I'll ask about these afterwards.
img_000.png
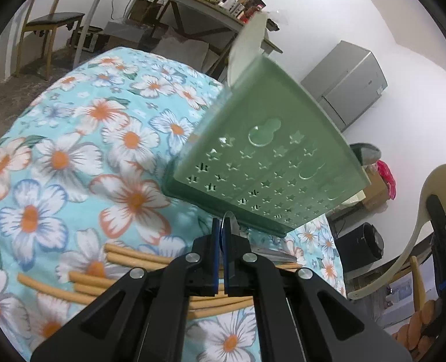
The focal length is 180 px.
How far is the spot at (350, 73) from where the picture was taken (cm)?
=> 123.0
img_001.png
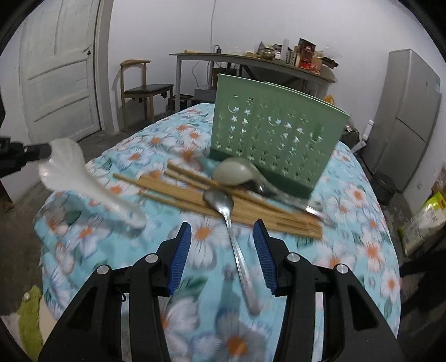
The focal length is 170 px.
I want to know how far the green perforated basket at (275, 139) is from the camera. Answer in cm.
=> 21.7
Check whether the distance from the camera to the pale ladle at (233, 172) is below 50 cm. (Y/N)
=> Y
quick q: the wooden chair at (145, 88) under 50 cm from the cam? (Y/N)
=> N
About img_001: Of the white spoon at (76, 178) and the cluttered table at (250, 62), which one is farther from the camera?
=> cluttered table
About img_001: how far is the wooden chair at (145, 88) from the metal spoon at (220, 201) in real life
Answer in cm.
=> 147.9
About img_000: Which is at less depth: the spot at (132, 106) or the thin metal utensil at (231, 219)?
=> thin metal utensil at (231, 219)
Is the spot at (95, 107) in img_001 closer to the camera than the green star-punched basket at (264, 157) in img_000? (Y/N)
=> N
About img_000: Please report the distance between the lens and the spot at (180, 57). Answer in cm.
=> 108.2
